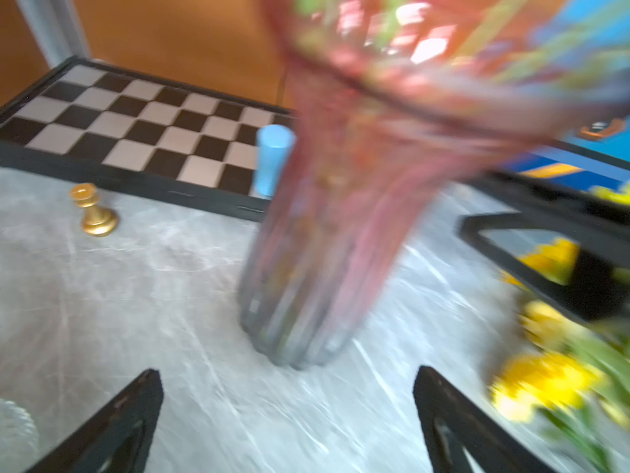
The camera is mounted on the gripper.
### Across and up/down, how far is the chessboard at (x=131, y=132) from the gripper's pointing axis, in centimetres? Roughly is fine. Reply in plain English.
To center the chessboard at (x=131, y=132) on the tool axis, the gripper moves 17 cm left and 5 cm up.

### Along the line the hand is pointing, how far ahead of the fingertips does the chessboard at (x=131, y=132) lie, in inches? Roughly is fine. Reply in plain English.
To be level with the chessboard at (x=131, y=132), the gripper must still advance 9 in.

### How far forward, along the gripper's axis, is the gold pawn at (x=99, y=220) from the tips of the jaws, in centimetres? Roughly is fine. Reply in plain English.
The gripper's remaining advance to be level with the gold pawn at (x=99, y=220) is 16 cm.

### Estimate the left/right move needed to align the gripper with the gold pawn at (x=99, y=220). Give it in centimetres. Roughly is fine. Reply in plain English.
The left/right gap between the gripper fingers and the gold pawn at (x=99, y=220) measures 18 cm left.

